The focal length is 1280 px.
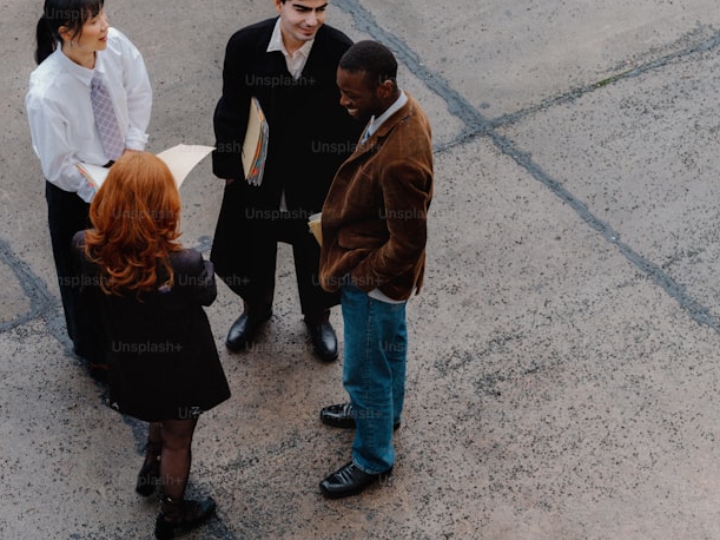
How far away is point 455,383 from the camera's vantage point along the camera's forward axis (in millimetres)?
5516

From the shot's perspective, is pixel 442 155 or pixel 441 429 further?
pixel 442 155

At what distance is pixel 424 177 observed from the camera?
13.9 ft

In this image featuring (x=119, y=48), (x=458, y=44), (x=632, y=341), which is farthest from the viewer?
(x=458, y=44)

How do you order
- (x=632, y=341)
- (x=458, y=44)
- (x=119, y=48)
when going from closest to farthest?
(x=119, y=48) < (x=632, y=341) < (x=458, y=44)

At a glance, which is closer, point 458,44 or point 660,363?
point 660,363

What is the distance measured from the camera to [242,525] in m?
4.92

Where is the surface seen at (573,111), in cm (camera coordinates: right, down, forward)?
(114, -85, 689)

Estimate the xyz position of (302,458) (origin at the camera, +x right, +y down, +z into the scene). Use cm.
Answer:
(-23, 76, 518)

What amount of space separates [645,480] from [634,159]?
6.65ft

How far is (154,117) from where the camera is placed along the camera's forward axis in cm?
662

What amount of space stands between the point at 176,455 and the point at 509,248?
219 centimetres

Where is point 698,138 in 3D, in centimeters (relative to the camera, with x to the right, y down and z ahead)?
(176, -69, 676)

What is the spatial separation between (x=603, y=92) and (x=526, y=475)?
2.64m

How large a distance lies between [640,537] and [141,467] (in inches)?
76.1

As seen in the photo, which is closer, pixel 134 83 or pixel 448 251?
pixel 134 83

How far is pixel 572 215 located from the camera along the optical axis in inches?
249

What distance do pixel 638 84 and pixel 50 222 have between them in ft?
11.6

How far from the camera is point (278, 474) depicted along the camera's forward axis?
5.11 meters

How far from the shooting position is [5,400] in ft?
17.4

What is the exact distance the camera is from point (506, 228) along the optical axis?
20.4ft

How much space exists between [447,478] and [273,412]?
770 mm

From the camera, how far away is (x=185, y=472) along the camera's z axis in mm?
4651
